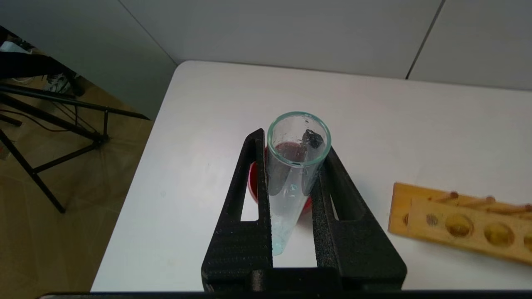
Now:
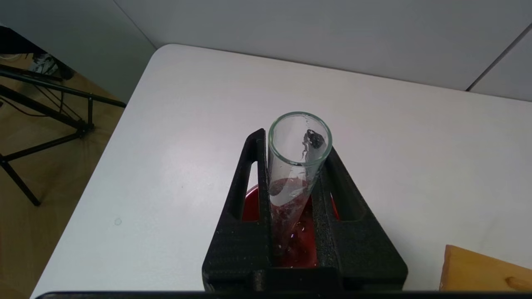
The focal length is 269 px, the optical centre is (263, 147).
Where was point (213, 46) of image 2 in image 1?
[222, 61]
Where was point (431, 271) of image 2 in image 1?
[385, 204]
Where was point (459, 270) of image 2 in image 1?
[402, 199]
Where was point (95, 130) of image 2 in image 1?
[110, 140]
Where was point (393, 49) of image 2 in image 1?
[350, 55]
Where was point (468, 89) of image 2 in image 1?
[407, 79]
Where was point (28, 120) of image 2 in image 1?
[47, 136]
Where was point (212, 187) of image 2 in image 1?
[230, 163]
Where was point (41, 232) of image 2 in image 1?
[69, 236]
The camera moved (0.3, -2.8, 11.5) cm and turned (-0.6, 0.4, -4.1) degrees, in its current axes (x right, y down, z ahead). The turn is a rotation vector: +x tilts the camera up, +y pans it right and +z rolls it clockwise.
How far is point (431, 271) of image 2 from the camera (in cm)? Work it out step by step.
In image 1: (385, 204)
Lens distortion: small
With the camera's turn undone = (385, 204) rotated by (0.6, -0.4, 4.1) degrees = (378, 209)
Parallax in y = 209 - 271 = -62 px
Pixels from centre = 209 - 147 = 62 px
Depth = (focal length * move down - pixels from centre * move ahead) / parallax = (269 * (-2.8) - 62 * 11.5) / (-62) = (-753.2 - 713) / (-62) = -1466.2 / (-62) = 23.6 cm
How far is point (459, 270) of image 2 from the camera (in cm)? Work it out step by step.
In image 1: (402, 199)
Lens distortion: small
With the camera's turn undone = (402, 199) rotated by (0.6, -0.4, 4.1) degrees = (395, 206)
Parallax in x = 395 - 459 = -64 px
Pixels from centre = 395 - 263 = 132 px
Depth = (focal length * move right - pixels from centre * move ahead) / parallax = (269 * 0.3 - 132 * 11.5) / (-64) = (80.7 - 1518) / (-64) = -1437.3 / (-64) = 22.5 cm
